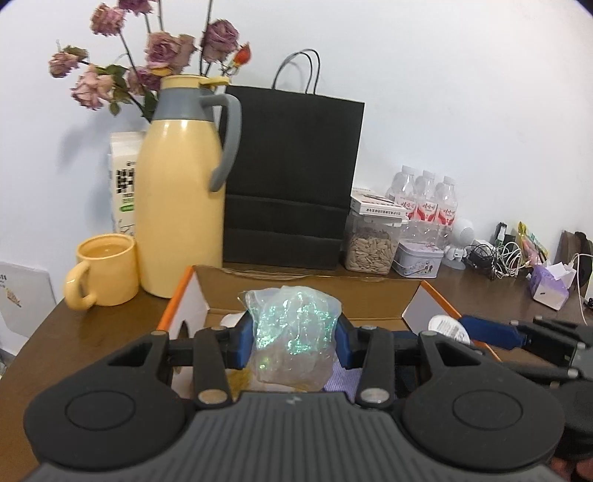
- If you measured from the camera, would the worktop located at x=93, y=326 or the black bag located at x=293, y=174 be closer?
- the worktop
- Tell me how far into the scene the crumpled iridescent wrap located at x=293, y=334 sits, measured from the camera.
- 12.4 cm
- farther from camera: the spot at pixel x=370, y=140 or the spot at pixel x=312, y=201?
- the spot at pixel x=370, y=140
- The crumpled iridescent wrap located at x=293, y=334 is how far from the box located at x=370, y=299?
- 27.7 cm
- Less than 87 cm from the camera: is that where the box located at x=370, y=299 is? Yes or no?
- yes
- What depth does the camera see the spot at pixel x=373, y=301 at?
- 37.9 cm
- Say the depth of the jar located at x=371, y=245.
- 52.3 cm
